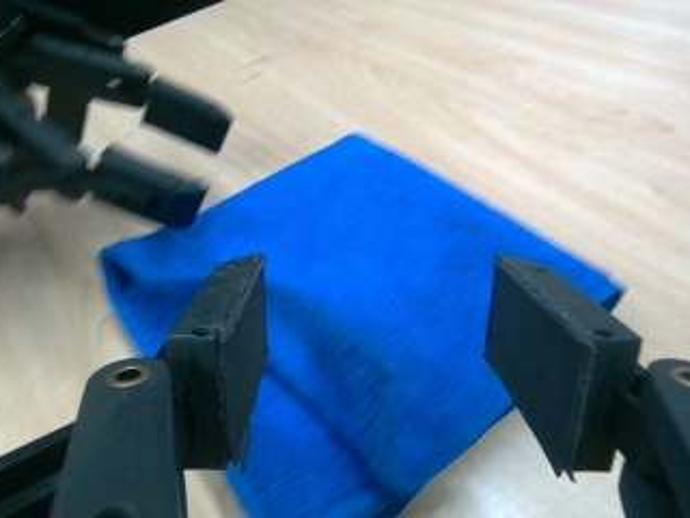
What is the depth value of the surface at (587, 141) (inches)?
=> 10.1
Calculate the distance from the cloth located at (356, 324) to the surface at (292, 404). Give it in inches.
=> 1.4
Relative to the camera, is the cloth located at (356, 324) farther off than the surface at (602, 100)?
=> nope
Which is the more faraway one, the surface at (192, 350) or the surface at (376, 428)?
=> surface at (376, 428)
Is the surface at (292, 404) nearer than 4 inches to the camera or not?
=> nope
